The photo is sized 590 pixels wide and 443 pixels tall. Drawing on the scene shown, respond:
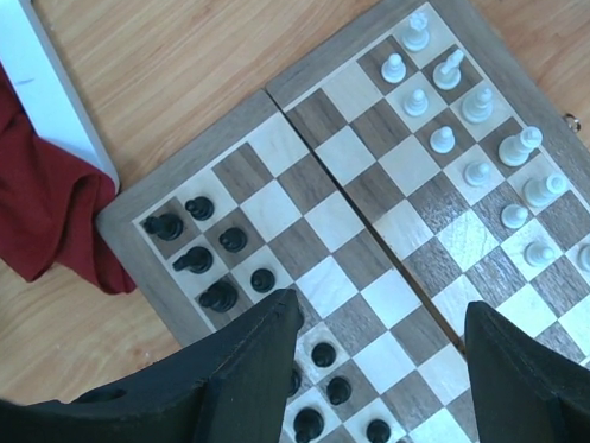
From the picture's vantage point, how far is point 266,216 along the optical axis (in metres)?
0.342

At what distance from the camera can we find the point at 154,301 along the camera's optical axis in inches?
13.81

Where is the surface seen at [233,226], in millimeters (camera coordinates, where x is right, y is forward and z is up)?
(-38, 345, -3)

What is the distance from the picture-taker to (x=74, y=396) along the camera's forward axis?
0.384 m

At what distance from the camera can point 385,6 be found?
340mm

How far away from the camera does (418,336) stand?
12.59 inches

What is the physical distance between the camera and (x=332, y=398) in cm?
32.1

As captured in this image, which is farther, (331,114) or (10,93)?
(10,93)

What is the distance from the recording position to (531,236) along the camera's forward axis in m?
0.312

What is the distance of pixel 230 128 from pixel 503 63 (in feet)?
0.607

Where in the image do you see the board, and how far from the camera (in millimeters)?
(411, 168), 328 millimeters

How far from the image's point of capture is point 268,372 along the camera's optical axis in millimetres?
115

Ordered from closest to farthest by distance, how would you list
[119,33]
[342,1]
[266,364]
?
[266,364], [342,1], [119,33]

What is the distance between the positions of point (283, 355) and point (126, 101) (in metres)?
0.310

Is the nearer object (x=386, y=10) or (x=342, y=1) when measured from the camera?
(x=386, y=10)

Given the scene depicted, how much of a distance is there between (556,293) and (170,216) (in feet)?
0.828

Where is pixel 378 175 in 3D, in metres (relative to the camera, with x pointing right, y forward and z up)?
(0.055, 0.331, 0.030)

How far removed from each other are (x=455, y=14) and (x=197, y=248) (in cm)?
22.8
